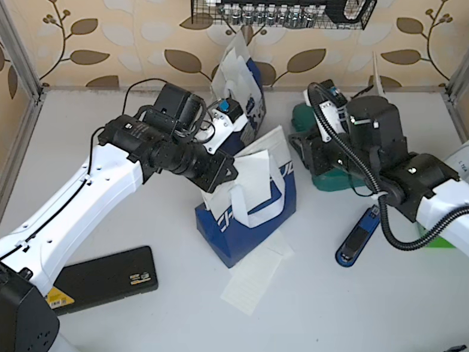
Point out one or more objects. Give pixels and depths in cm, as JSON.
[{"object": "large blue white tote bag", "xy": [237, 73], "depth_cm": 100.8}, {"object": "blue stapler", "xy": [363, 230], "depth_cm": 92.2}, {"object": "pale yellow receipt sheet", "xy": [247, 279], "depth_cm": 89.6}]
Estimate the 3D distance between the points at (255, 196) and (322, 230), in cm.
24.9
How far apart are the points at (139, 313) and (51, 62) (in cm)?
71.2
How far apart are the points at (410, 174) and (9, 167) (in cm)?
96.4
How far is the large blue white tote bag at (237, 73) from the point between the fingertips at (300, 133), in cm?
26.6
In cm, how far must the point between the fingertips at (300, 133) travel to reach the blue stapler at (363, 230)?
28.1
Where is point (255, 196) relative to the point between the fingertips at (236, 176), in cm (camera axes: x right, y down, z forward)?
3.3, 3.6, 0.8
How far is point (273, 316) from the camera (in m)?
0.850
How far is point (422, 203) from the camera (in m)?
0.544
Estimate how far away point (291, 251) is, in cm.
92.6
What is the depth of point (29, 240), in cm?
45.3
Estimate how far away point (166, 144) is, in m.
0.568
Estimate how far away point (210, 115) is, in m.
0.692
